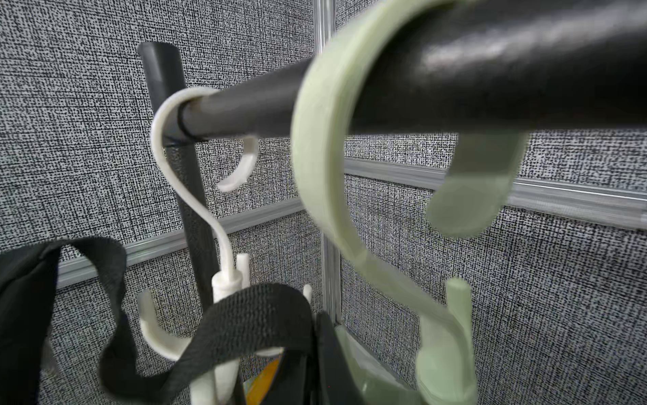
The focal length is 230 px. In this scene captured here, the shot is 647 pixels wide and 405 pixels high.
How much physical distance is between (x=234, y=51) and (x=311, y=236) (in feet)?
1.39

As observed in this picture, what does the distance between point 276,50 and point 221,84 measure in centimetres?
14.3

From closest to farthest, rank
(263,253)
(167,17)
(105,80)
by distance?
(105,80), (167,17), (263,253)

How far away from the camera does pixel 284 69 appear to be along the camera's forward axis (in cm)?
5.9

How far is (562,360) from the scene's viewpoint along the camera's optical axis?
1.136ft

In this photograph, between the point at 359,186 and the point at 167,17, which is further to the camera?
the point at 359,186

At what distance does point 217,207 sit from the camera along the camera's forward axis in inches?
17.76

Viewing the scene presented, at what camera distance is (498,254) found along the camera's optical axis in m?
0.37

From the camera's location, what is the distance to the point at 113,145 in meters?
0.33

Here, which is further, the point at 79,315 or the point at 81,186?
the point at 79,315

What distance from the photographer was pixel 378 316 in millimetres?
606

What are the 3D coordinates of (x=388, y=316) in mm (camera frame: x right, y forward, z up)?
(159, 581, -263)

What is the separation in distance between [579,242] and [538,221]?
42 millimetres

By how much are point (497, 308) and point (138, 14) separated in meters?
0.71

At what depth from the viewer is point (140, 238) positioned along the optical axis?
0.38 meters

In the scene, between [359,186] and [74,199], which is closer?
[74,199]

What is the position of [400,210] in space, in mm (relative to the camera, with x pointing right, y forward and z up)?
(161, 490, -15)

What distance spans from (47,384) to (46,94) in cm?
41.2

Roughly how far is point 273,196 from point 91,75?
0.34 meters

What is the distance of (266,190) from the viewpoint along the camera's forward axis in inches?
20.25

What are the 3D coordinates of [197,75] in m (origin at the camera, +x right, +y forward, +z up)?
(-0.221, 0.387, 0.208)

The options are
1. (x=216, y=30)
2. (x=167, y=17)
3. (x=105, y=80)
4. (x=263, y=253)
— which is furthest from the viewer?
(x=263, y=253)

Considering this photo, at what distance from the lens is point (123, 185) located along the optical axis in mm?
350
